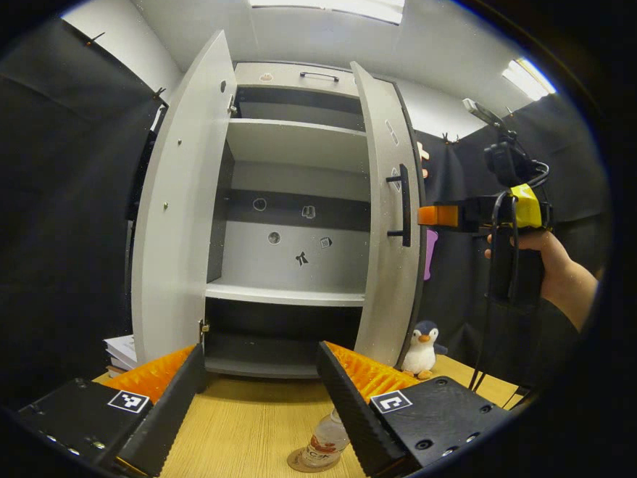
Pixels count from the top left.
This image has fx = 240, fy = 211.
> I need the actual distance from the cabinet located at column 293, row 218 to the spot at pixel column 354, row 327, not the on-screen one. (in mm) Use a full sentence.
A straight line from the cabinet located at column 293, row 218 to the spot at pixel column 354, row 327 would be 462mm long.
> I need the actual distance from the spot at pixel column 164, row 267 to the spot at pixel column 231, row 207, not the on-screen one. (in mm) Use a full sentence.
A straight line from the spot at pixel column 164, row 267 to the spot at pixel column 231, row 207 would be 494mm long.
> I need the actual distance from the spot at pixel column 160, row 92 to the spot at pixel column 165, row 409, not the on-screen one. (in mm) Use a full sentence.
A straight line from the spot at pixel column 160, row 92 to the spot at pixel column 165, row 409 would be 1586mm long.
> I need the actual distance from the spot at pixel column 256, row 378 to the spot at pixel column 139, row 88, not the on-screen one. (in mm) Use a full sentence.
A straight line from the spot at pixel column 256, row 378 to the spot at pixel column 139, row 88 would be 1542mm long.
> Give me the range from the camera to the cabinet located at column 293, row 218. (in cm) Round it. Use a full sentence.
From where the picture was taken, the cabinet located at column 293, row 218 is about 72cm away.
